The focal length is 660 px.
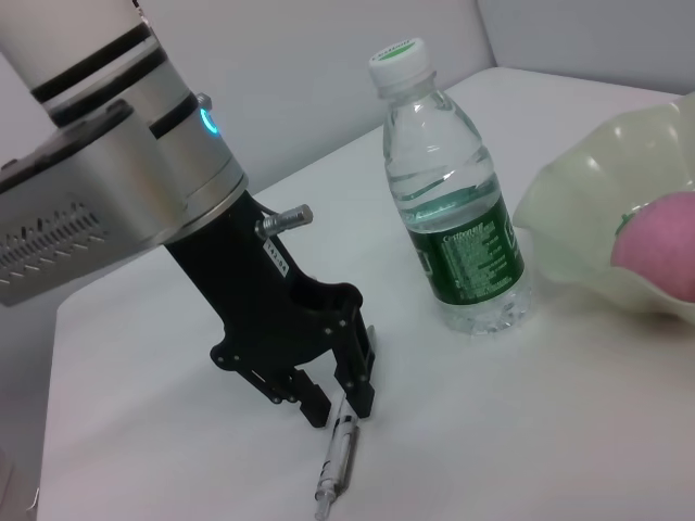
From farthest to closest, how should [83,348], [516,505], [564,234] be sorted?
[83,348], [564,234], [516,505]

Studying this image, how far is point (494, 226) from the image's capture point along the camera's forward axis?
1.219ft

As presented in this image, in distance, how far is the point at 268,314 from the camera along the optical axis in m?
0.328

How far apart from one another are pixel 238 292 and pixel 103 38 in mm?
127

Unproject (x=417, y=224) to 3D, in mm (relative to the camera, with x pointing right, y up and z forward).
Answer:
(36, 22, 373)

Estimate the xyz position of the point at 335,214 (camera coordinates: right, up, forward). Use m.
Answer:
(-0.019, 0.047, 0.651)

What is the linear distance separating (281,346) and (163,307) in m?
0.321

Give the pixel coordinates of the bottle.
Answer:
(456, 217)

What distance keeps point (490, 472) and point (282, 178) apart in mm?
574

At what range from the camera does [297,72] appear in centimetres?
78.1

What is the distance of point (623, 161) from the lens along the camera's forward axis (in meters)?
0.441

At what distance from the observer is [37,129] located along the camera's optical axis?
0.701 metres

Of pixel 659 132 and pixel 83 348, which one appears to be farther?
pixel 83 348

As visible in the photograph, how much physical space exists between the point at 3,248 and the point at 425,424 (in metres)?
0.227

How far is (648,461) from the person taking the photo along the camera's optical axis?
0.294 meters

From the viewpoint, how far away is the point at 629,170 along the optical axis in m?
0.440

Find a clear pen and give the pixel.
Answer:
(335, 466)

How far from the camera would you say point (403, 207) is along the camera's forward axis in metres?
0.374

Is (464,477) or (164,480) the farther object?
(164,480)
